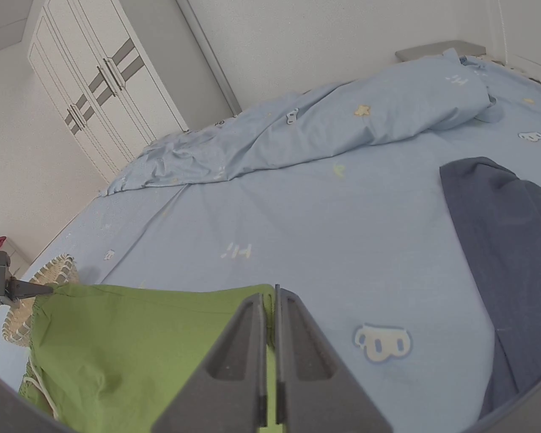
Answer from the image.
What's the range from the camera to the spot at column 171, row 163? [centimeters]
69.1 cm

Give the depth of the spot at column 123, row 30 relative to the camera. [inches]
30.9 in

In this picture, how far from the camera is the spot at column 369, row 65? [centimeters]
103.8 cm

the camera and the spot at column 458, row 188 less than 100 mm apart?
no

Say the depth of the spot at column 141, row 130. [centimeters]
129.6 cm

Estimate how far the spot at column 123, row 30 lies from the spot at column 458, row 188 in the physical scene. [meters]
1.535 m

